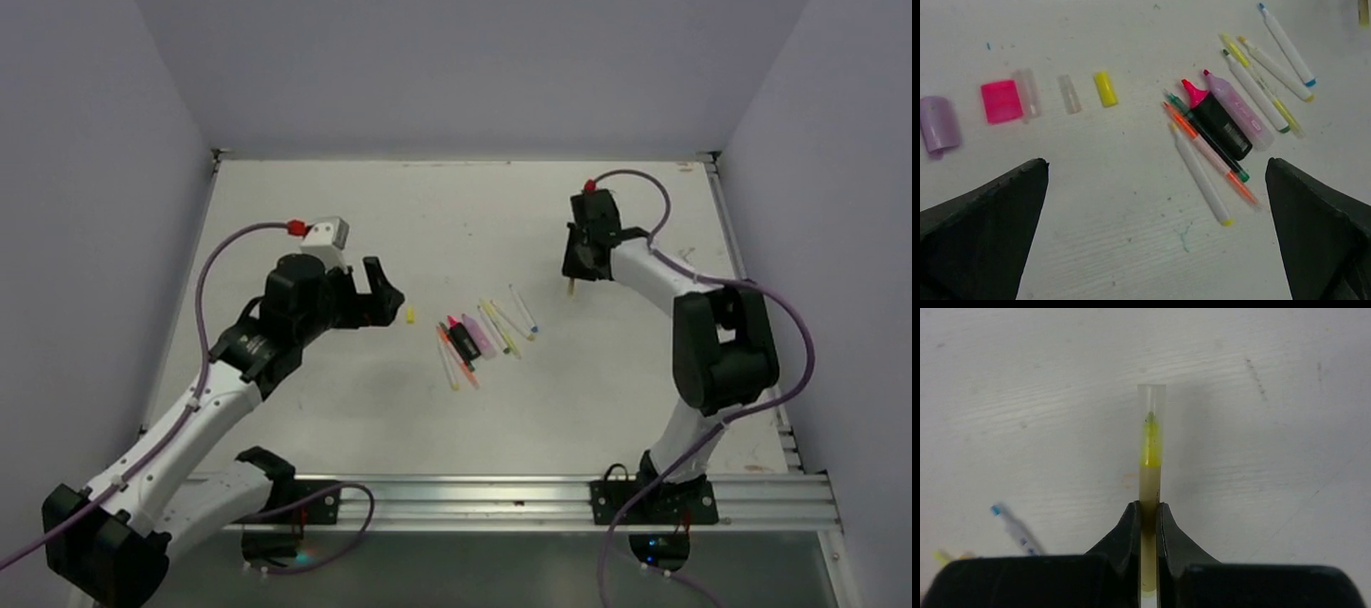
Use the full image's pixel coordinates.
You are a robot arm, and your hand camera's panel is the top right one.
How long is the lilac cap at (936, 124) from one end to the other, in centimetres? Leave out the unit. 4.1
I need to know which is nearer the camera, the fat lilac pen at (1240, 111) or the pink cap at (1001, 101). pink cap
Let me know the depth of the black-and-pink highlighter at (1216, 125). Use centimetres. Leave out the unit. 35.8
From this vantage point, how far off is the lilac cap at (936, 124), in centimetres? Leave out the unit. 26.3
